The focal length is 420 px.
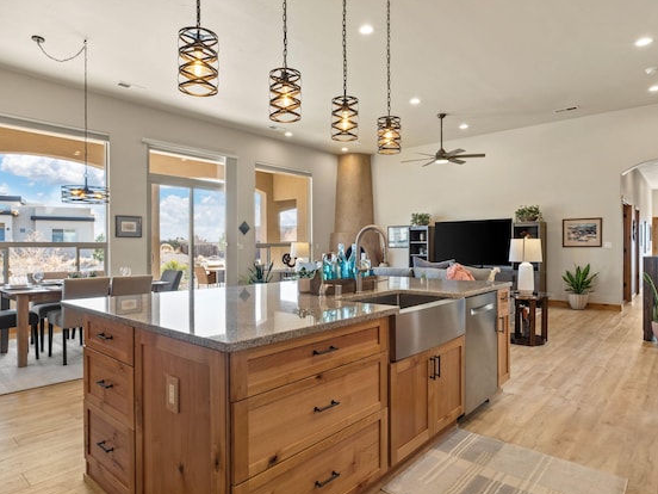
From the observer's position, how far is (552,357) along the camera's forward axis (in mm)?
4440

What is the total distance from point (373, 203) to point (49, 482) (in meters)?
9.22

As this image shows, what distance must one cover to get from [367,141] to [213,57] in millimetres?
7370

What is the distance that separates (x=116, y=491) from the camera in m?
1.84

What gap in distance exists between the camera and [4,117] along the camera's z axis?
17.9 feet

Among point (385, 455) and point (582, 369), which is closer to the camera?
point (385, 455)

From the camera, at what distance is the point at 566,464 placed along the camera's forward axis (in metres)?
2.28

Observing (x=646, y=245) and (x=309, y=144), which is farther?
(x=646, y=245)

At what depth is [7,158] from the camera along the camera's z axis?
567 centimetres

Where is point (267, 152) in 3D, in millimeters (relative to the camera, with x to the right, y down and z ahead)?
(-1305, -2007, 8827)

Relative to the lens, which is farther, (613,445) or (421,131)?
(421,131)

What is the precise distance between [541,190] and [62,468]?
856 cm

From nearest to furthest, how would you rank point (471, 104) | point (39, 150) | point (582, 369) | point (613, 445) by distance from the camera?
point (613, 445) < point (582, 369) < point (39, 150) < point (471, 104)

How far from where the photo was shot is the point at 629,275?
884cm

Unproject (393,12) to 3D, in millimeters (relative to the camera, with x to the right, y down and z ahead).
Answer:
(640, -2313, 4137)

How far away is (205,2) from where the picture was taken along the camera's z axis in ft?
12.8

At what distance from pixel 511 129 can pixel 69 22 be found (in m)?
7.69

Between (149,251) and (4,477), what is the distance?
508cm

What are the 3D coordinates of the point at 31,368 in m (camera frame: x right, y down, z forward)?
(-2.87, 1.17, 3.97)

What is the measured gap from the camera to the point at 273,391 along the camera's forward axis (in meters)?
1.45

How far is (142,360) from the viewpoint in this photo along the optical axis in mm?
1652

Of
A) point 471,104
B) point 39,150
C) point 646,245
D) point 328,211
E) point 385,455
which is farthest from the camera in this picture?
point 646,245

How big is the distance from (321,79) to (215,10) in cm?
201
